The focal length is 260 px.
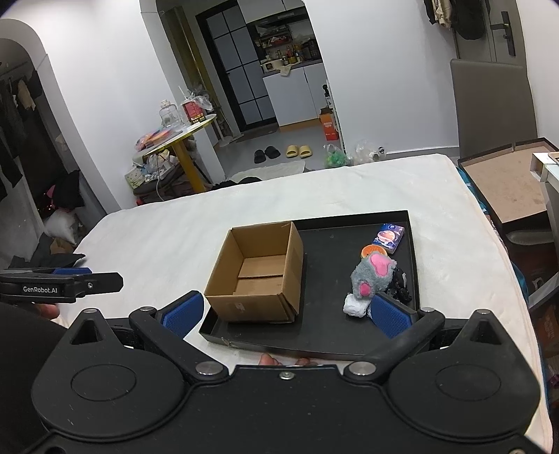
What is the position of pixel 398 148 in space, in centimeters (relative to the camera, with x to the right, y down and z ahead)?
(73.4, -52.4, 151.4)

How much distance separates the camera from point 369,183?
0.697m

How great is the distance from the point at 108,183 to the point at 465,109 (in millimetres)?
1937

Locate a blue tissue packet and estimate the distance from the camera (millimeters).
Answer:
[388, 237], 482 millimeters

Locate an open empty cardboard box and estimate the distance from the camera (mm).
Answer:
(257,276), 528 mm

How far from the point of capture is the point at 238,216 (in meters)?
0.777

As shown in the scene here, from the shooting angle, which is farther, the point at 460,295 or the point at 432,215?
the point at 432,215

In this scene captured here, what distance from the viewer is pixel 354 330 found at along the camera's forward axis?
1.253 feet

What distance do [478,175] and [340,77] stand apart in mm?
1075

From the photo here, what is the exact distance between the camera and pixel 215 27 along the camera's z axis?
2359 mm

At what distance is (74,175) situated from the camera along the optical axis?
5.288 feet

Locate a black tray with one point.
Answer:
[328,335]

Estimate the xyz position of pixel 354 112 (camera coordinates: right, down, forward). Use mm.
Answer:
(428, -712, 1434)

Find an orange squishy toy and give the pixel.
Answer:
[372, 250]

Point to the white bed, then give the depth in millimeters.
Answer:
[454, 258], 406 millimeters

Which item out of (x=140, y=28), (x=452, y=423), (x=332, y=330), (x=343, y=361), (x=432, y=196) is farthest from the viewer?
(x=140, y=28)

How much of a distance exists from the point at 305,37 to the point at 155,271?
2757 mm

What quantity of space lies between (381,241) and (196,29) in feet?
11.064

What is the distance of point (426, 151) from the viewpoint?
1.451 m

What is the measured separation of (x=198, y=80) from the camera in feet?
9.052

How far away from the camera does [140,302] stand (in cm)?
59.5
